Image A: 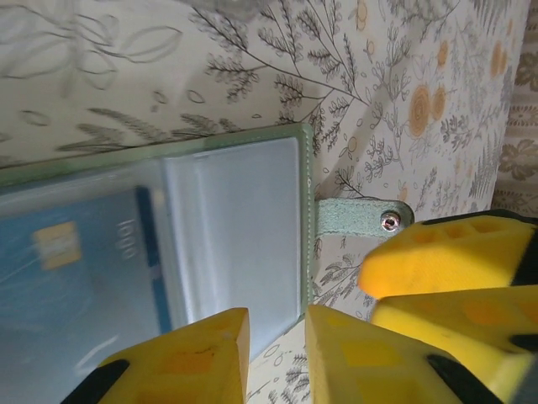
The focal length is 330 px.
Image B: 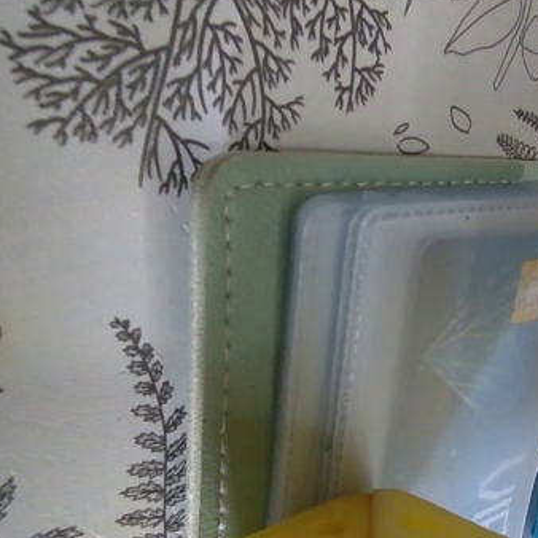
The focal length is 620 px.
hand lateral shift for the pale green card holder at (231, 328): Left by 18 mm
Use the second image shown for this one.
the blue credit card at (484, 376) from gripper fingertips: 31 mm
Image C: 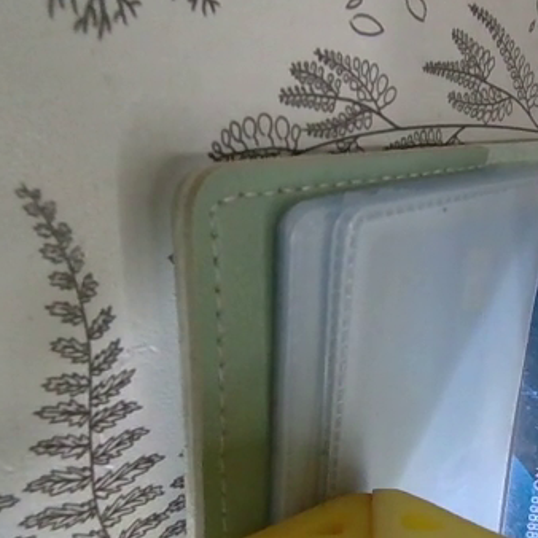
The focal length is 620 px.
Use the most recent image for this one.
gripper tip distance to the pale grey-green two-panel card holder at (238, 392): 34 mm
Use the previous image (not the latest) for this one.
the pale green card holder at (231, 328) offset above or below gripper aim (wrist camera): Up by 34 mm
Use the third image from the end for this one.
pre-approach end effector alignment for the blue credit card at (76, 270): Left by 54 mm and up by 18 mm
